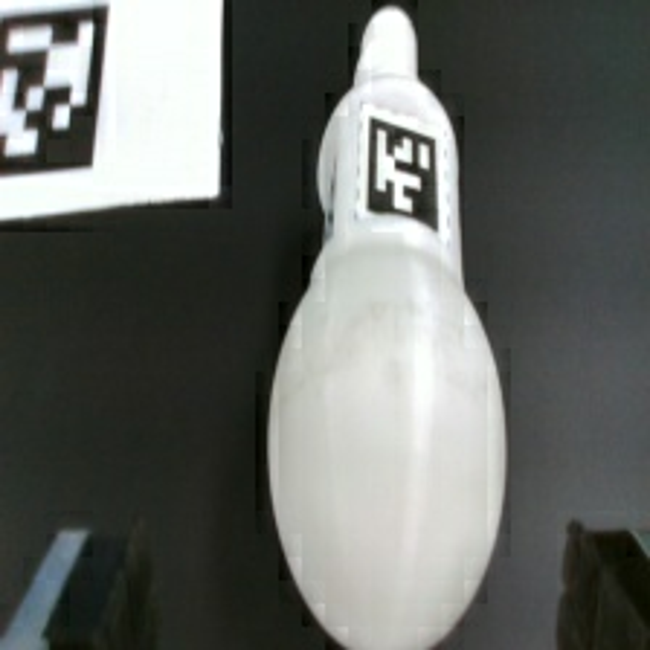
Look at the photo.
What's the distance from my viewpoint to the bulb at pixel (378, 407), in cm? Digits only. 9.4
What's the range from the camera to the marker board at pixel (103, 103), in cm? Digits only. 18.8
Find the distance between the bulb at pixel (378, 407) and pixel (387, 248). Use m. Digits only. 0.026
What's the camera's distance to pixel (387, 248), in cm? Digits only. 11.0
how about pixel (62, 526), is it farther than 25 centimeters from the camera nope
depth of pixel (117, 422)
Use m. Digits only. 0.155
